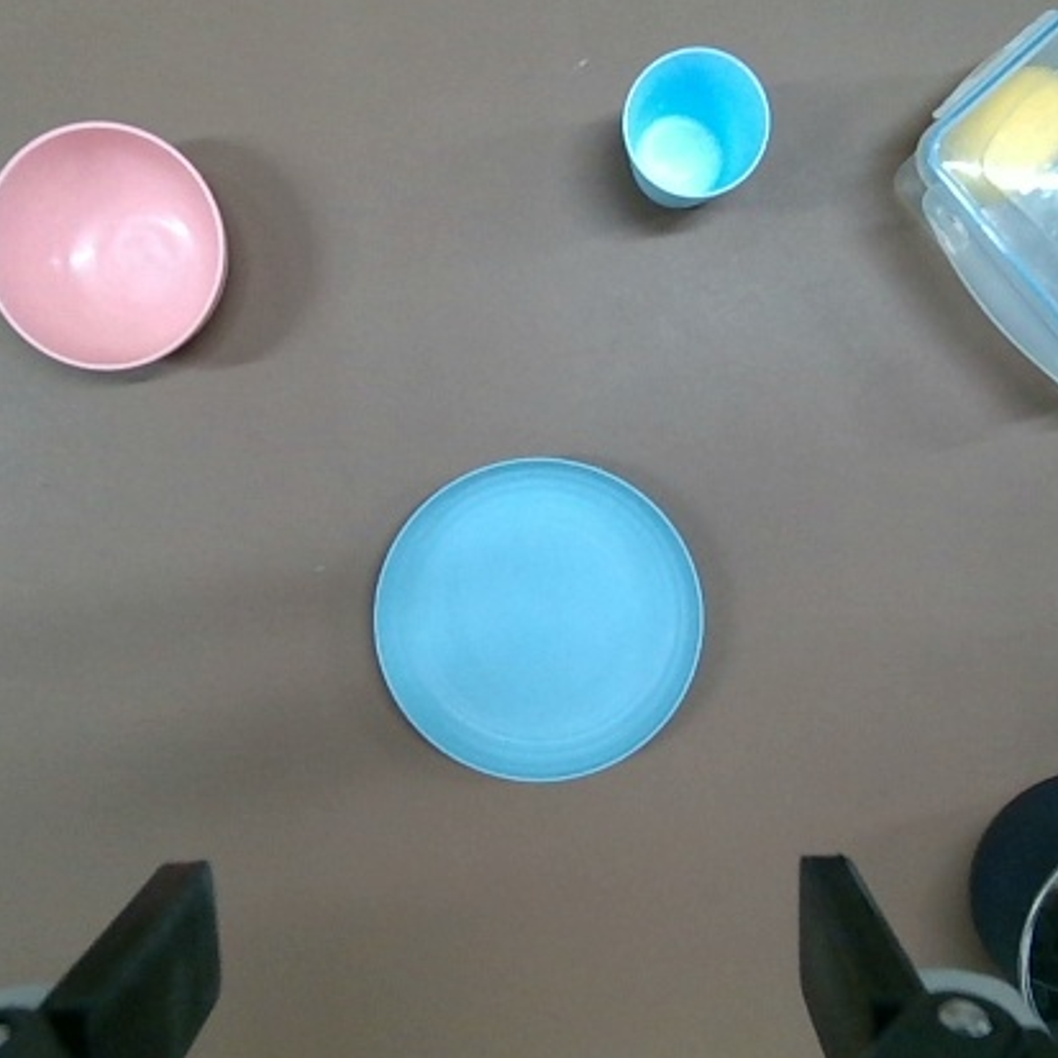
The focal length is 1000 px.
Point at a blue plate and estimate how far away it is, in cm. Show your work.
Pixel: (539, 595)
Edge pixels: (375, 619), (703, 619)
Apparent span = 703 - 375 = 328 px
Actual span ≈ 20.3 cm
Distance = focal length × actual span / apparent span = 1000 × 20.3 / 328 = 61.9 cm
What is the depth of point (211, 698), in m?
0.628
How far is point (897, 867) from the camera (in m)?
0.642
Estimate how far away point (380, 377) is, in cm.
61.1
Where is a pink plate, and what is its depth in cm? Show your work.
Pixel: (101, 226)
Edge pixels: (46, 133), (158, 358)
Apparent span = √((158 - 46)² + (358 - 133)²) = 251 px
Actual span ≈ 13.5 cm
Distance = focal length × actual span / apparent span = 1000 × 13.5 / 251 = 53.8 cm
